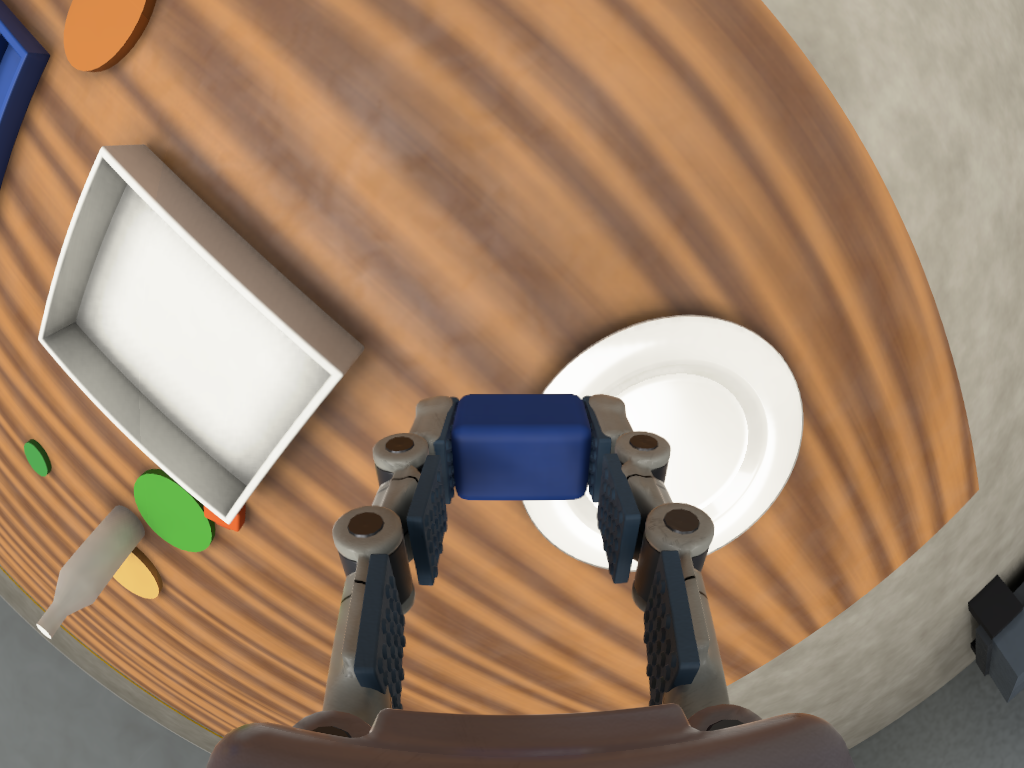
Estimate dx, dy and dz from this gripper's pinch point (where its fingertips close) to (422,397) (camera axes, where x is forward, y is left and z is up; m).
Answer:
(0.165, 0.061, 0.013)

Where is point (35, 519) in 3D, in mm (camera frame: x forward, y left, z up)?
(382, 631, -179)

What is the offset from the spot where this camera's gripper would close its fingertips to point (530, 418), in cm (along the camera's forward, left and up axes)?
(-0.5, -0.2, 1.2)

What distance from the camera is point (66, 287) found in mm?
234

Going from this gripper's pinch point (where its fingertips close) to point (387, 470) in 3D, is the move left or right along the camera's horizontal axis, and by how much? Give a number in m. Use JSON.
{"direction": "left", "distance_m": 0.034}

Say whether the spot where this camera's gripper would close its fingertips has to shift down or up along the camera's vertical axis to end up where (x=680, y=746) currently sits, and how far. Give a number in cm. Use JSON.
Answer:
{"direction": "down", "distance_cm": 1.8}

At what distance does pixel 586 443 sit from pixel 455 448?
0.04m

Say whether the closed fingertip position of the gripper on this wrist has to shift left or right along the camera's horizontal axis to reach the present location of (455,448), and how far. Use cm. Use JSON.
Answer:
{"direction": "left", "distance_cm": 1.9}

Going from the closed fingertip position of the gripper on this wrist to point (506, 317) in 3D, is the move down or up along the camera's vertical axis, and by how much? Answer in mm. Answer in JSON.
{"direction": "up", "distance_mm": 61}

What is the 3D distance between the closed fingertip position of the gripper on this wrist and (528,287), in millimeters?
156

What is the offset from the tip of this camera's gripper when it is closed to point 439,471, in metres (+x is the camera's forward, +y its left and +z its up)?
(-0.023, 0.021, 0.000)

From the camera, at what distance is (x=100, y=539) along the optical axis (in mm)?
311

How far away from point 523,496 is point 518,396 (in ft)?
0.10

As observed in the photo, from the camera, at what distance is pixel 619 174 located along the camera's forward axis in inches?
9.67

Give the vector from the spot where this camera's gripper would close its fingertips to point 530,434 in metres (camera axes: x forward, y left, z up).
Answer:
(-0.010, -0.002, 0.008)

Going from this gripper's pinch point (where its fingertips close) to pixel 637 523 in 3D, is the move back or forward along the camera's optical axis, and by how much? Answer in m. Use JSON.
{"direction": "back", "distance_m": 0.042}

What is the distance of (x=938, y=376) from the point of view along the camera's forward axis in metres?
0.30

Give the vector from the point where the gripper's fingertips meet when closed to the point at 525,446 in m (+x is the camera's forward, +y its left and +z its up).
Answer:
(-0.009, -0.001, 0.004)

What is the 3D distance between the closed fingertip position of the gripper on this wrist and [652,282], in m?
0.18
